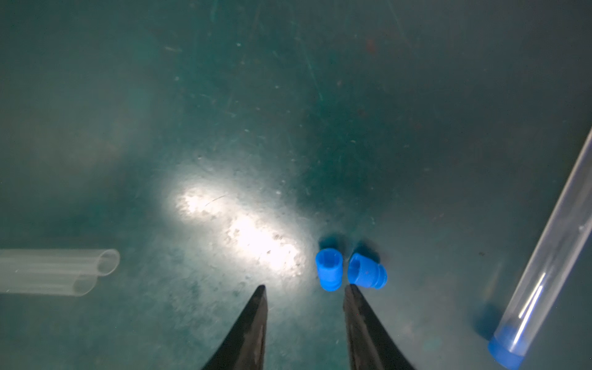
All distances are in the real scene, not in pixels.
Next, the distance between pixel (501, 270) and pixel (312, 358). ~13.9 centimetres.
Checking: how far is pixel (172, 47) from my camera right now? ~10.9 centimetres.
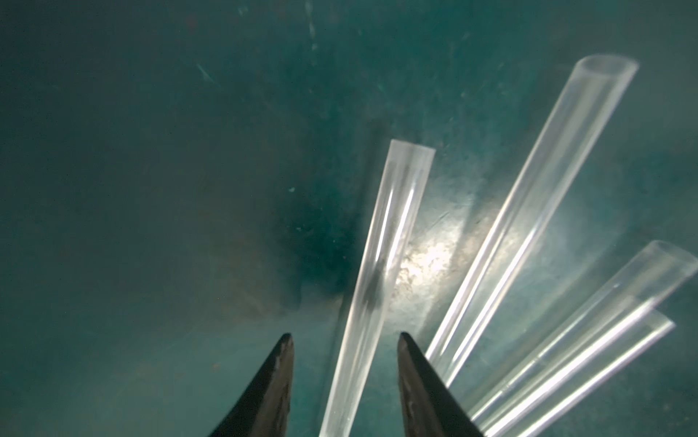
Next, the distance between pixel (517, 420) and pixel (511, 173). ~13.2 centimetres.
Checking: how far is pixel (511, 173) from my camera right now? ~9.8 centimetres.
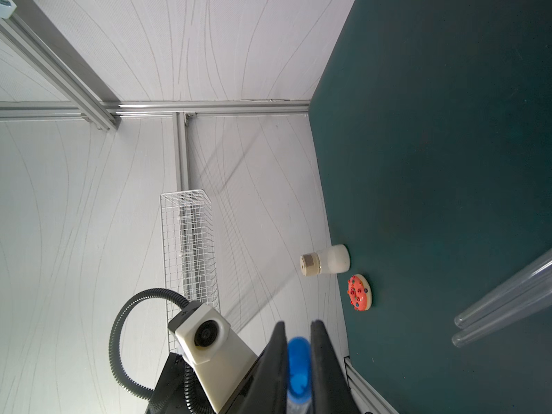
Next, the distance between pixel (150, 308) and pixel (258, 112). ~57.2 centimetres.
Checking: how far is pixel (402, 73) from my camera right now? ~32.0 centimetres.
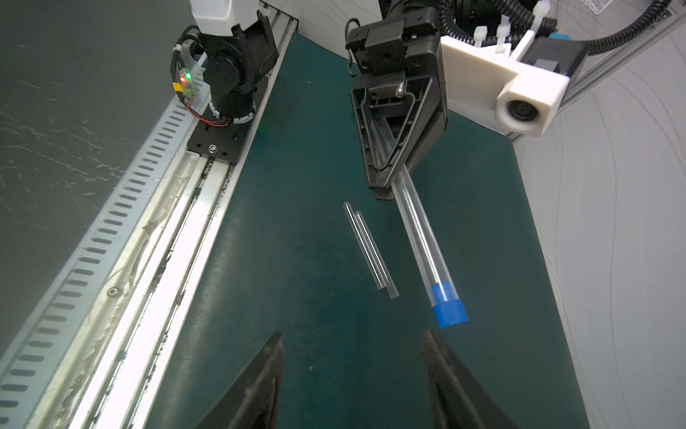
Next, the distance between pixel (162, 92) and pixel (142, 259). ~25.9 centimetres.
Checking: how far is pixel (115, 304) from my camera right now? ~26.7 centimetres.
